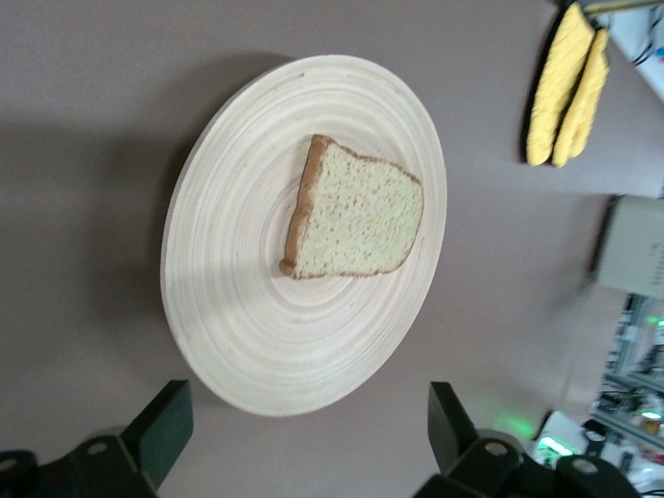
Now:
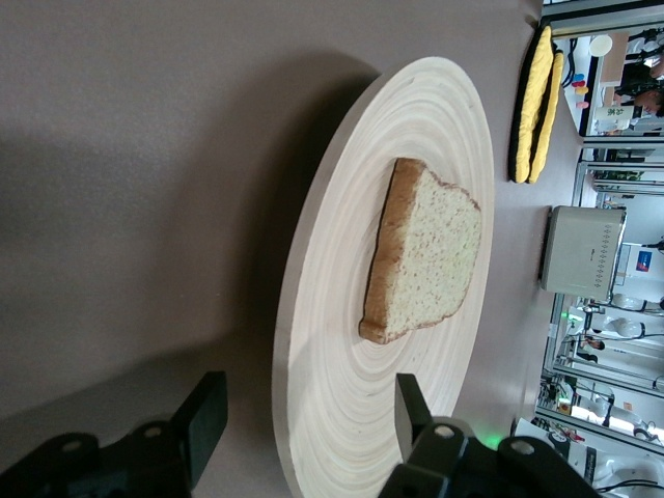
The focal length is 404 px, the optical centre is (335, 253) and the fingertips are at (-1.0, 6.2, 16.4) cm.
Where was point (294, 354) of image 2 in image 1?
[182, 271]
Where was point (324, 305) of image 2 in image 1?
[230, 240]
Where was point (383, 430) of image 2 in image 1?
[307, 351]
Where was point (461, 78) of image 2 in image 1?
[374, 69]
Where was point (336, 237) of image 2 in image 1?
[239, 190]
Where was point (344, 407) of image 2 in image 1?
[261, 324]
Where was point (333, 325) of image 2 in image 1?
[245, 258]
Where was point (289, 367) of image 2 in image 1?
[175, 279]
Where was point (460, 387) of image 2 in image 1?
[404, 339]
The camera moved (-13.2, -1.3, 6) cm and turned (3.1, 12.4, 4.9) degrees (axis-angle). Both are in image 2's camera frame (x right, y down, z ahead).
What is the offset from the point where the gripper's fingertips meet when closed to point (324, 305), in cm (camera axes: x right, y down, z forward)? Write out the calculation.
In image 1: (230, 240)
Lens distortion: small
Without the rotation = (230, 240) rotated by (-3.1, -12.4, -4.9) degrees = (130, 276)
Parallax in x = 130 - 324 = -194 px
Pixels from centre = 130 - 335 = -205 px
Depth = (focal length × move right - pixels from centre × move ahead) / parallax = (404 × (-13.2) - (-205) × 6) / (-194) = (-5332.8 - (-1230)) / (-194) = -4102.8 / (-194) = 21.1 cm
Right of the camera = (x - centre x) × depth / focal length = (324 - 335) × 21.1 / 404 = -0.6 cm
Down from the camera = (y - centre y) × depth / focal length = (305 - 253) × 21.1 / 404 = 2.7 cm
Offset = (right, down, depth) - fingertips = (-0.6, 2.7, 21.1) - (-1.0, 6.2, 16.4) = (0.4, -3.5, 4.7) cm
Between the fingers? no
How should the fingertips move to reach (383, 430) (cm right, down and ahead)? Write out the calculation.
In image 1: (307, 351)
Lens distortion: small
Without the rotation = (307, 351) rotated by (-3.1, -12.4, -4.9) degrees = (225, 385)
Parallax in x = 225 - 383 = -158 px
Pixels from centre = 225 - 335 = -110 px
Depth = (focal length × move right - pixels from centre × move ahead) / parallax = (404 × (-13.2) - (-110) × 6) / (-158) = (-5332.8 - (-660)) / (-158) = -4672.8 / (-158) = 29.6 cm
Right of the camera = (x - centre x) × depth / focal length = (383 - 335) × 29.6 / 404 = 3.5 cm
Down from the camera = (y - centre y) × depth / focal length = (430 - 253) × 29.6 / 404 = 13.0 cm
Offset = (right, down, depth) - fingertips = (3.5, 13.0, 29.6) - (-1.0, 6.2, 16.4) = (4.5, 6.8, 13.2) cm
Between the fingers? no
